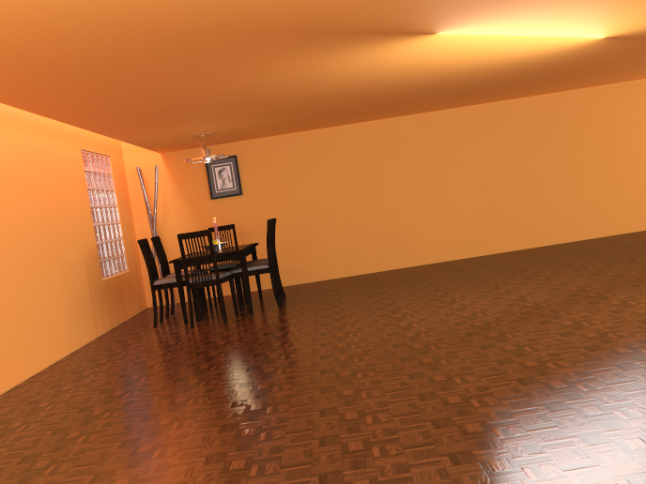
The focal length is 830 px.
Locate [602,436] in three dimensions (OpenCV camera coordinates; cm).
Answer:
(88, 61, 263)

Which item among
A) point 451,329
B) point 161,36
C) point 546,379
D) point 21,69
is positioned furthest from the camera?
point 451,329

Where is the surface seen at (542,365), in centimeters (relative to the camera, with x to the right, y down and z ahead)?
(98, 55, 372)

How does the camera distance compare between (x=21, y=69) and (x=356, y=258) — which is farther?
(x=356, y=258)

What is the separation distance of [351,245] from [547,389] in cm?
625

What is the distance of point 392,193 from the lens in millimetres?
9467

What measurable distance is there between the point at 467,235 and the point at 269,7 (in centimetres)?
635

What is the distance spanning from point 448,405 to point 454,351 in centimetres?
106

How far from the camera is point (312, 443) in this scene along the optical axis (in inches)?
121

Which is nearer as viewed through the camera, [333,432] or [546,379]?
[333,432]

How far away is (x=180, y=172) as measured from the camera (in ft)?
31.0

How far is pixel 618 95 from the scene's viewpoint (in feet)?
30.9

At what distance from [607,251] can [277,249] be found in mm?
3604

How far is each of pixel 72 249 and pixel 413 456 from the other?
502 cm

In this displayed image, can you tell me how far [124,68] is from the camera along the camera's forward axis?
14.1 feet

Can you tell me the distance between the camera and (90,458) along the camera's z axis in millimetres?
3350

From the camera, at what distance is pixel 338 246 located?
950 cm

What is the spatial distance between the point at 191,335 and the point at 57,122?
2.25 m

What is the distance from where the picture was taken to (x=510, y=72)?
22.8 feet

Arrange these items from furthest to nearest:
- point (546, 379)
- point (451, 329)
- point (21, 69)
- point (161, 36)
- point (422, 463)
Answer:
point (451, 329) → point (21, 69) → point (161, 36) → point (546, 379) → point (422, 463)

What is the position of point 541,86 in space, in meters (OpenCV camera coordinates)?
(2.25, -1.60, 8.53)

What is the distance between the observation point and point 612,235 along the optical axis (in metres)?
9.46
